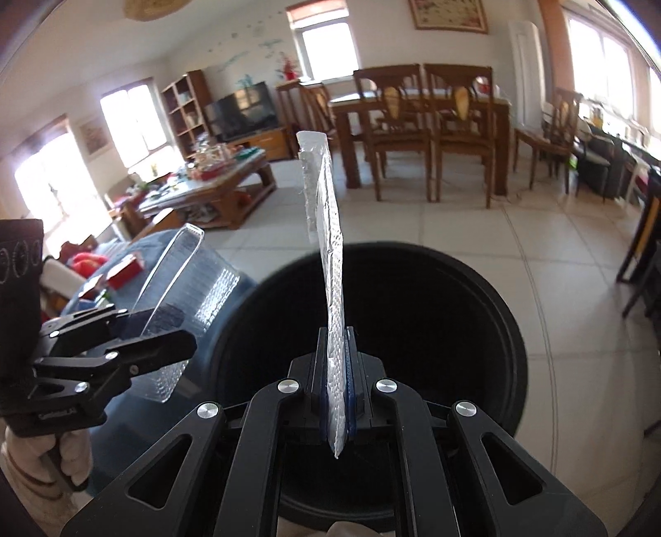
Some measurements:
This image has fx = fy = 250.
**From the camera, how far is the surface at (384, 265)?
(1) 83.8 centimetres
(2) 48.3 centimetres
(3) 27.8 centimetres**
(3)

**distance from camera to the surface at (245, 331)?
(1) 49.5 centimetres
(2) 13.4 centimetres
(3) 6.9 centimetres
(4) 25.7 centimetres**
(4)

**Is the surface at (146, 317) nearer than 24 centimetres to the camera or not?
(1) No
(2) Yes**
(2)

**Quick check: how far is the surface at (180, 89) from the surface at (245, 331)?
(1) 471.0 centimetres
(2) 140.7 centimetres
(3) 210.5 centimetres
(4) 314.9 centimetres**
(1)

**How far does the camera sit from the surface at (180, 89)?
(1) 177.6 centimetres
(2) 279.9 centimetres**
(2)

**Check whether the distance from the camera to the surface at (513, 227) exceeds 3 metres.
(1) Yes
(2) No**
(2)

